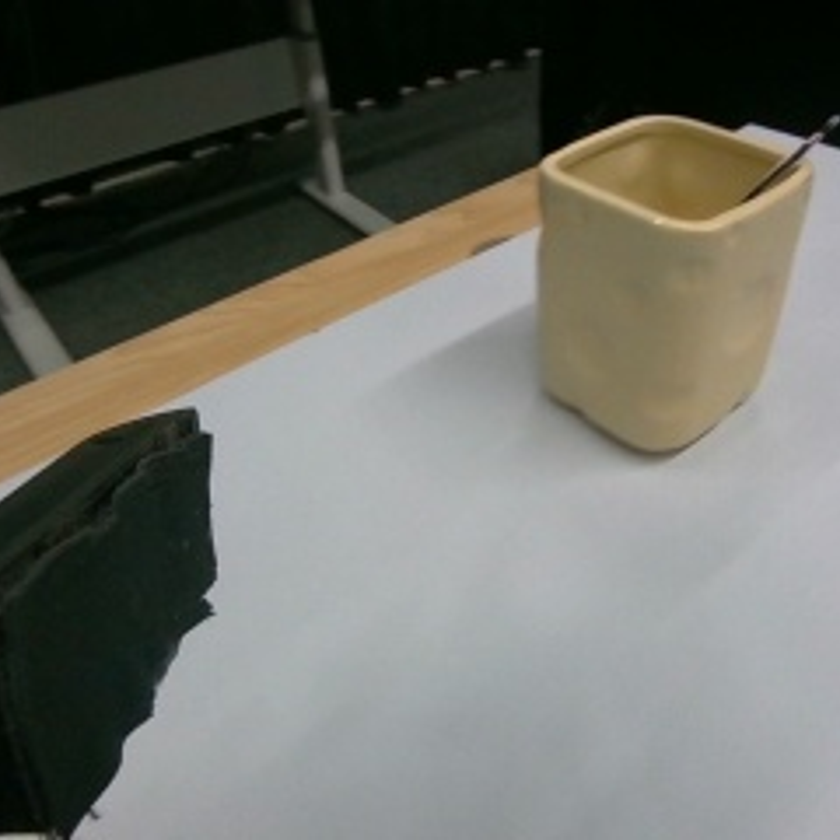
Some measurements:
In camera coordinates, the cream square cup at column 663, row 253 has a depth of 10.1 in.
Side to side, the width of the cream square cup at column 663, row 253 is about 3.9 in.
